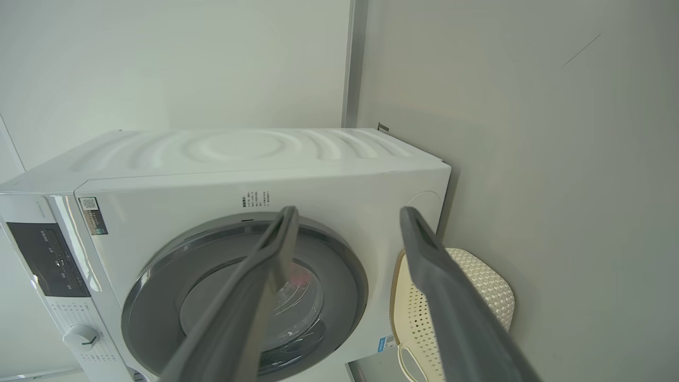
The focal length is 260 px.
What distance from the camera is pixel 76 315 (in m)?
0.446

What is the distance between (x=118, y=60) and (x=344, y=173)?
0.826m

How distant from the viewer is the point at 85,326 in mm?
456

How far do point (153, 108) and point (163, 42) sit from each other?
0.206 meters

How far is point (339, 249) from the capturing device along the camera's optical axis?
0.508 meters

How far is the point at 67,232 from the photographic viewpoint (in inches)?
15.25

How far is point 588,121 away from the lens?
0.345m

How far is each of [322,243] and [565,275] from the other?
1.260ft

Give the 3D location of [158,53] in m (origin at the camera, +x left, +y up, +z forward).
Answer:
(0.551, 0.472, 0.798)

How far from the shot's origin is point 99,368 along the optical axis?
50.2 cm

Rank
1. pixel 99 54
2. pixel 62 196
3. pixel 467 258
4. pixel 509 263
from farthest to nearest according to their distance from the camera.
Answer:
pixel 99 54 > pixel 467 258 > pixel 509 263 > pixel 62 196

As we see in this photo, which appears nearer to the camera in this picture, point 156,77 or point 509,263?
point 509,263

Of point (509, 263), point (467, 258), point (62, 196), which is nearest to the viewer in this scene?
point (62, 196)

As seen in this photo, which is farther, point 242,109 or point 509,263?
point 242,109

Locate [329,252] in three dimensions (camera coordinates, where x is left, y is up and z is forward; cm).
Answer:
(1.4, -8.7, 50.2)

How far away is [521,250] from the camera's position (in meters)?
0.448

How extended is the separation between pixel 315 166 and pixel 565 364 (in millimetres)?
519

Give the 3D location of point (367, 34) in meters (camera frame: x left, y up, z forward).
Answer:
(-0.114, 0.634, 0.960)

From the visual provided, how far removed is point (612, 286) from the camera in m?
0.316

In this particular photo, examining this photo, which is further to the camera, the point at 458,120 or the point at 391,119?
the point at 391,119

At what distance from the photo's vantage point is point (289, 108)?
0.975 meters

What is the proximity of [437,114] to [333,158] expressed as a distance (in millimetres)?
318

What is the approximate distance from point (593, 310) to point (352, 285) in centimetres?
38.7
